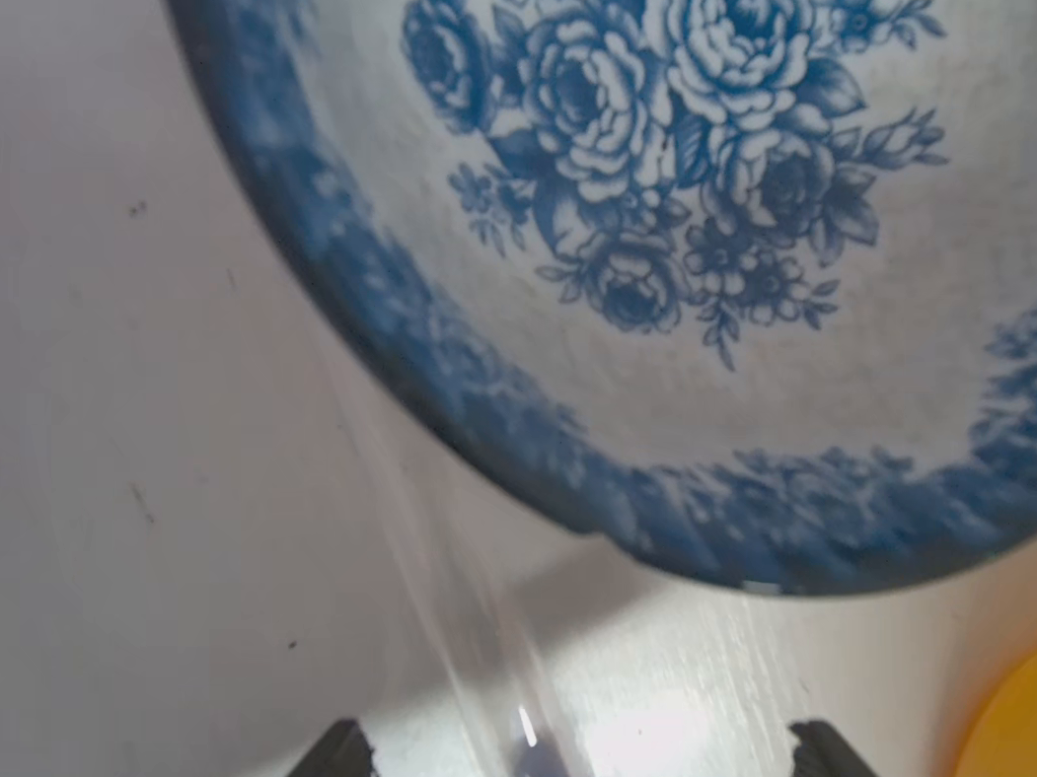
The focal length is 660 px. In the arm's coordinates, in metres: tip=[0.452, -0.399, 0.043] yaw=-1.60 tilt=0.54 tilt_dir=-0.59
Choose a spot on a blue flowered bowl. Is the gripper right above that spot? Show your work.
Blue flowered bowl: pixel (674, 92)
Spot straight below the gripper: (504, 668)
Offset right in the image ≈ 0.025 m
Offset up in the image ≈ 0.089 m
Image right, in the arm's axes = (cos(yaw), sin(yaw)) = (cos(-1.60), sin(-1.60)) = (-0.029, -1.000)
Image up, in the arm's axes = (-sin(yaw), cos(yaw)) = (1.000, -0.029)
Move = offset right × image right + offset up × image up = 0.025 × (-0.029, -1.000) + 0.089 × (1.000, -0.029) = (0.088, -0.028) m
New position = tip + move = (0.452, -0.399) + (0.088, -0.028) = (0.540, -0.427) m
Distance to move = √(0.088² + (-0.028)²) = 0.092 m
Lined up (within 0.02 m)? 0.092 ≥ 0.02, so no
